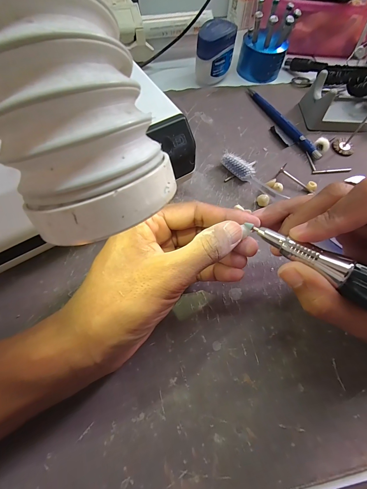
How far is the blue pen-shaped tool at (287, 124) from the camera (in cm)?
28.6
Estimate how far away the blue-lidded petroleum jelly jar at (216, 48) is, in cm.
30.0
